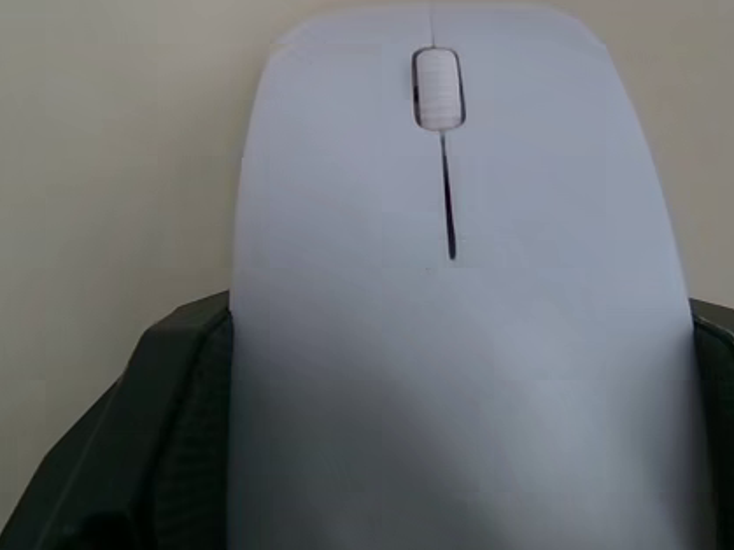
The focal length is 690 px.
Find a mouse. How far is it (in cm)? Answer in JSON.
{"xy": [470, 480], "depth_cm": 7.2}
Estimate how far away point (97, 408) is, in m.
0.072
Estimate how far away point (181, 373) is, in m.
0.071
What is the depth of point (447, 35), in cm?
10.5
